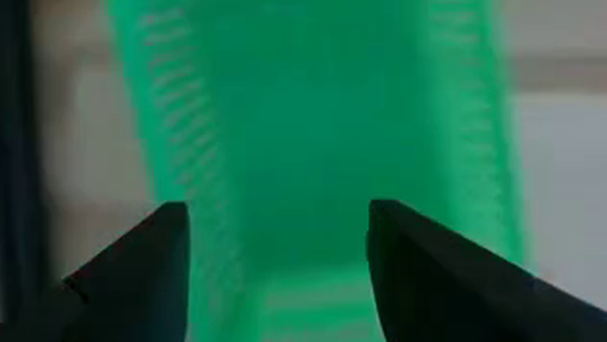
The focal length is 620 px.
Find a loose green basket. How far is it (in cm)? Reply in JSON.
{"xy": [321, 116], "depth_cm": 25.1}
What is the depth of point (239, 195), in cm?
26.3
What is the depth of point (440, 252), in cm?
8.3
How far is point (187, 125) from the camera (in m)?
0.23
